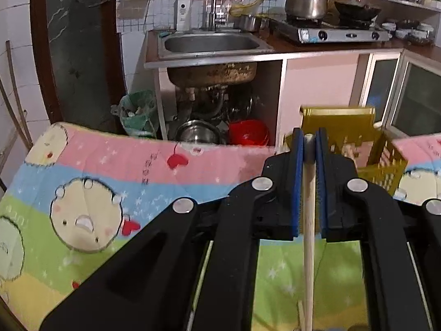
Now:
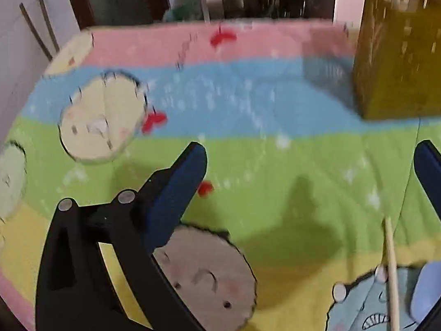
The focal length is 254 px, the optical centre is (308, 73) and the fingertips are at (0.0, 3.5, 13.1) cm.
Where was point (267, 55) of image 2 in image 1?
[212, 179]
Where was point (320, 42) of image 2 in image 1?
[253, 168]
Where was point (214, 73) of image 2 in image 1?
[172, 192]
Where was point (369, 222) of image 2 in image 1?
[287, 303]
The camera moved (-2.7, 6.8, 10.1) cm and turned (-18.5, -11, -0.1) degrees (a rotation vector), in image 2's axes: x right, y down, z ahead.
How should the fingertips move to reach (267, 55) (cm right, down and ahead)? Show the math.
Same point in image 1: (212, 179)
Lens distortion: too large to triangulate
Depth ≈ 32.0 cm
Right of the camera = (x - centre x) * depth / focal length = (267 - 308) * 32.0 / 254 = -5.2 cm
Down from the camera = (y - centre y) * depth / focal length = (55 - 73) * 32.0 / 254 = -2.3 cm
Offset = (right, down, depth) - fingertips = (-5.2, -2.3, 32.0) - (0.0, 3.5, 13.1) = (-5.2, -5.8, 18.9) cm
Between the fingers? no
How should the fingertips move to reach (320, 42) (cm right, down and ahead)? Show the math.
Same point in image 1: (253, 168)
Lens distortion: too large to triangulate
Depth ≈ 34.5 cm
Right of the camera = (x - centre x) * depth / focal length = (320 - 308) * 34.5 / 254 = 1.6 cm
Down from the camera = (y - centre y) * depth / focal length = (42 - 73) * 34.5 / 254 = -4.2 cm
Offset = (right, down, depth) - fingertips = (1.6, -4.2, 34.5) - (0.0, 3.5, 13.1) = (1.6, -7.7, 21.4) cm
Between the fingers? no
